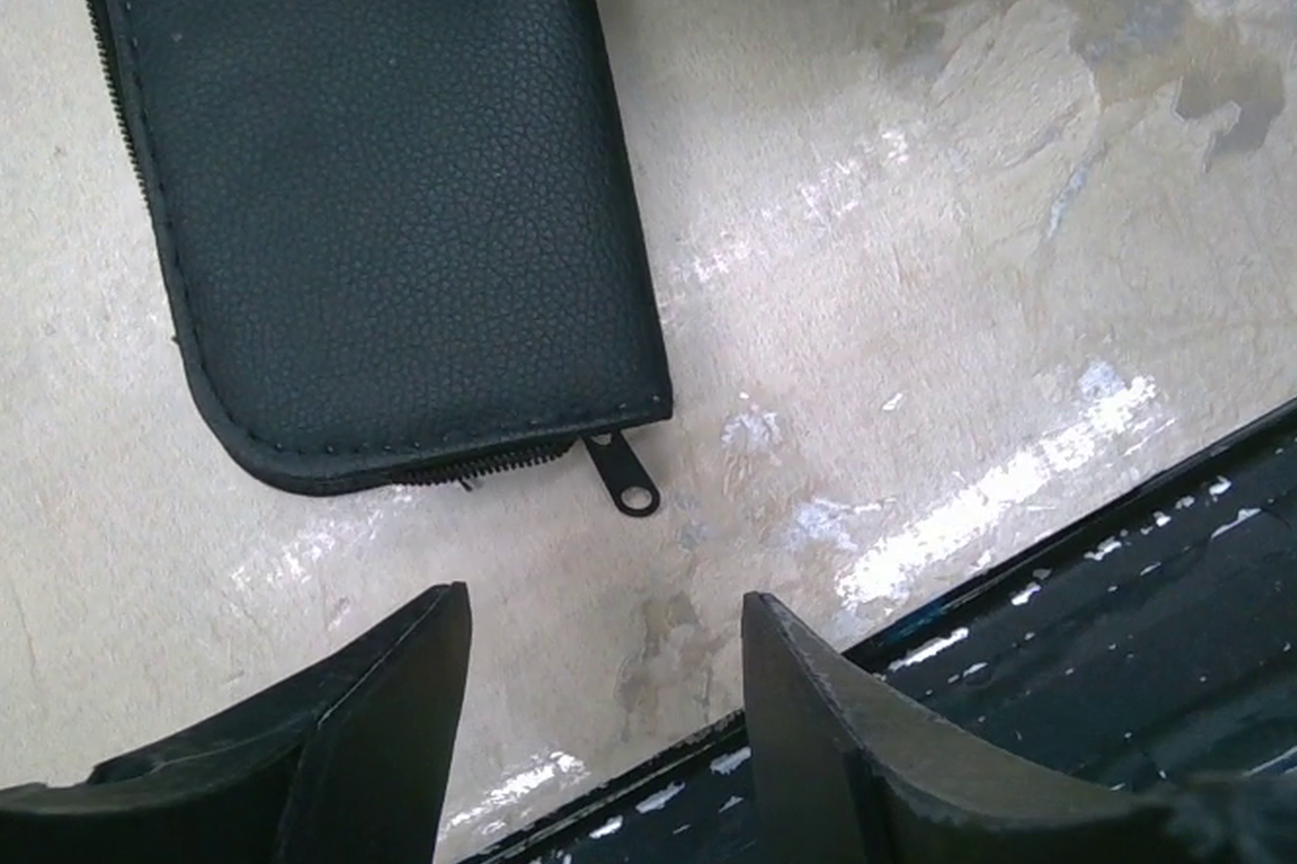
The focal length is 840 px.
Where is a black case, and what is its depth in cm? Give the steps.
Pixel: (377, 151)
Edges: (160, 255), (644, 255)
Size in the image = 644 - 160 = 484 px
Actual size ≈ 9.0 cm
Depth = focal length * actual size / size in the image = 840 * 9.0 / 484 = 15.6 cm
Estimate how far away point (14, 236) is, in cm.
18.7
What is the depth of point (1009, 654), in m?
0.182
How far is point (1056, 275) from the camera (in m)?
0.179
